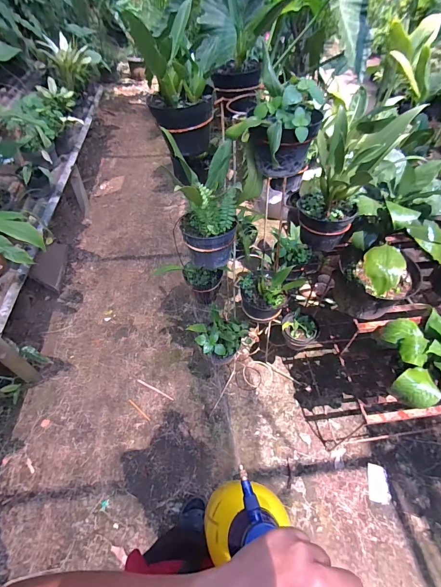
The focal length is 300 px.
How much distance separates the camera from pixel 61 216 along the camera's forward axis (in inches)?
101.34

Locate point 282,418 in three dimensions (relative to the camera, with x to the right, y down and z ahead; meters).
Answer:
(0.307, 0.619, 1.477)

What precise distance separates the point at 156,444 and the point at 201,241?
1.118m

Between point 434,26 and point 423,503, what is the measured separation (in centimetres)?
177.7

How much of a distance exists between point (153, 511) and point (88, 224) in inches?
84.08

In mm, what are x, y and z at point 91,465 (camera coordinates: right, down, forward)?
(-598, 798, 1377)

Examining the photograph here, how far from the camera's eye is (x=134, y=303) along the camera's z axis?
77.72 inches

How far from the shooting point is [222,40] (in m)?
1.500

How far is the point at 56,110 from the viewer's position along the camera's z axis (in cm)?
229.8

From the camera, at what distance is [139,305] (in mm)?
1955

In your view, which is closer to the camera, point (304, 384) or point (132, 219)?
point (304, 384)

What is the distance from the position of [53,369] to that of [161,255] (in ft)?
3.431

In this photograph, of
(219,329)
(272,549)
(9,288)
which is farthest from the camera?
(9,288)

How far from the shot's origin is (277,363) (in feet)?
5.501

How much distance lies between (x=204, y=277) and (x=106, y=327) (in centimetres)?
102.8

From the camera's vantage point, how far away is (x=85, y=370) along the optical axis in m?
1.678

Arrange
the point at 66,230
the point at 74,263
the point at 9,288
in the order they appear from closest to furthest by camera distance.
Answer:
the point at 9,288
the point at 74,263
the point at 66,230

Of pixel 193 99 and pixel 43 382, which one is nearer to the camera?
pixel 193 99

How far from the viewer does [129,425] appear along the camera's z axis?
148.1cm

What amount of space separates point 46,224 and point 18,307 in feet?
2.084

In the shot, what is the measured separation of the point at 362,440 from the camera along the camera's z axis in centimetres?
142.5

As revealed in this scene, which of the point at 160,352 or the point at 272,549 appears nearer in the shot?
the point at 272,549

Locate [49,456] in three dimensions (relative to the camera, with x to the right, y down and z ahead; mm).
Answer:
(-812, 773, 1404)
